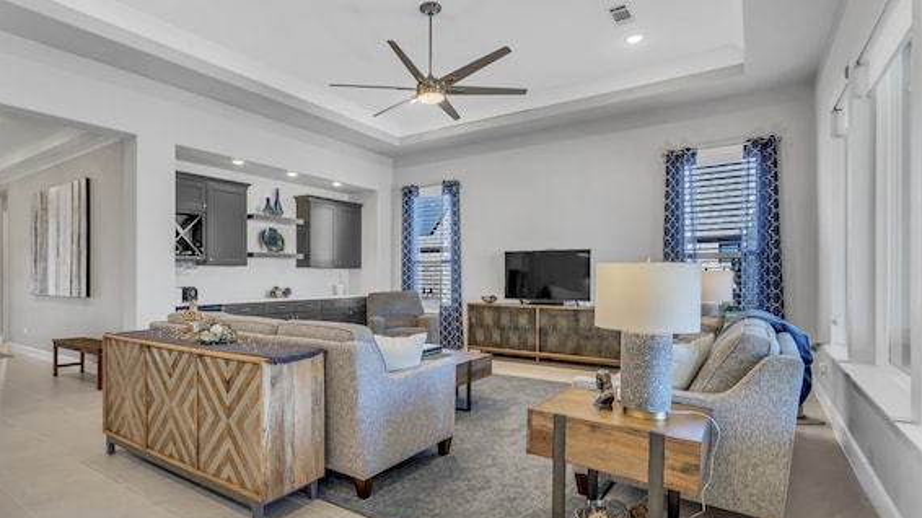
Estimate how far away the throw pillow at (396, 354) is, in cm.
302.5
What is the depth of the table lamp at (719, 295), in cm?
436.7
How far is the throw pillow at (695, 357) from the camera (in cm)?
262.8
